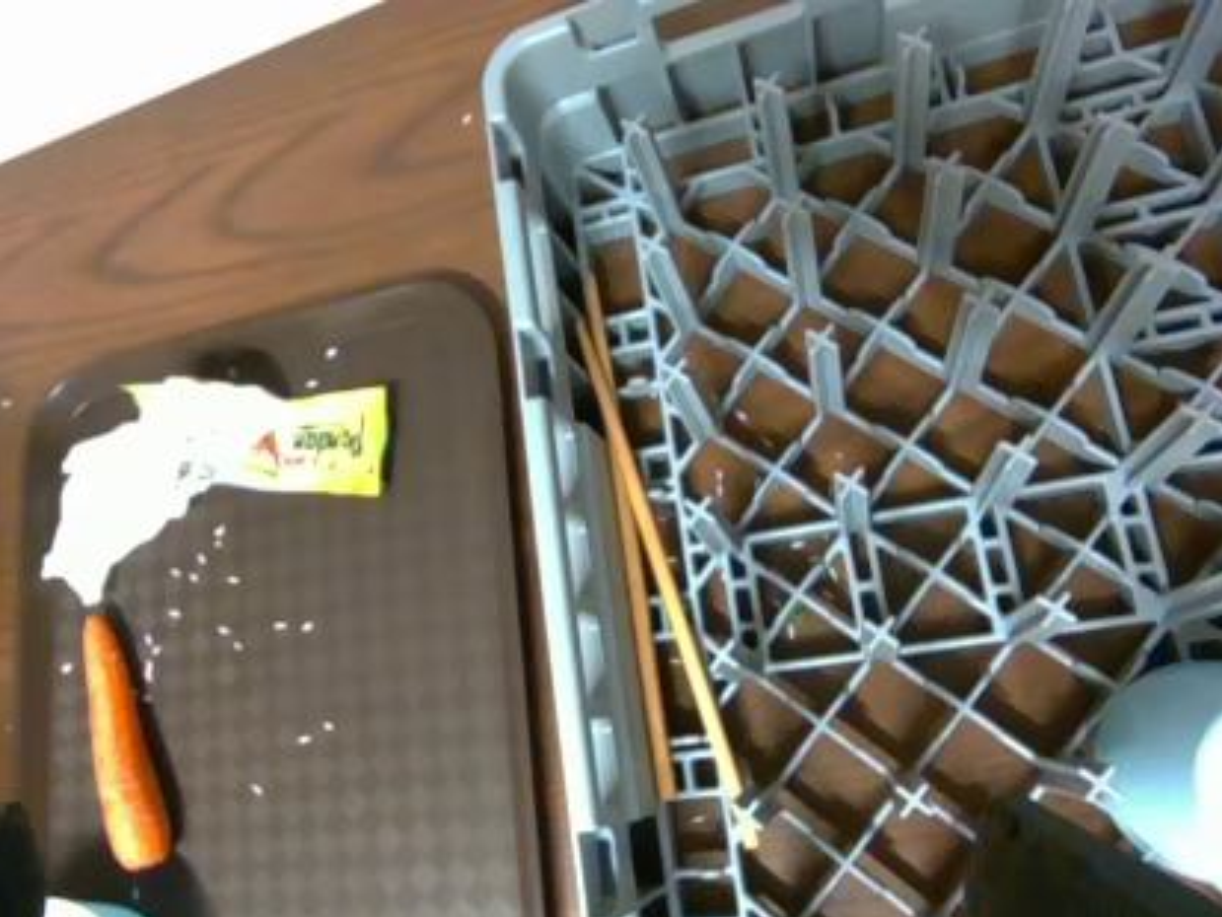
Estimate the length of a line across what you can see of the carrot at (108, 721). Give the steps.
Physical size ≈ 13.2 cm
Edge pixels: (83, 628), (148, 865)
Size in the image = √((148 − 83)² + (865 − 628)²) = 246 px
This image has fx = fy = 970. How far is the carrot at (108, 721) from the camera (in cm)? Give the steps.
Distance from the camera = focal length × physical size / size in the image = 970 × 13.2 / 246 = 52.0 cm
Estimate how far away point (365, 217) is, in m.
0.532
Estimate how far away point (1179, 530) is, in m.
0.359
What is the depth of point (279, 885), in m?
0.469
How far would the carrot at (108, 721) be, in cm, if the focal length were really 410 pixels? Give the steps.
Distance from the camera = focal length × physical size / size in the image = 410 × 13.2 / 246 = 22.0 cm
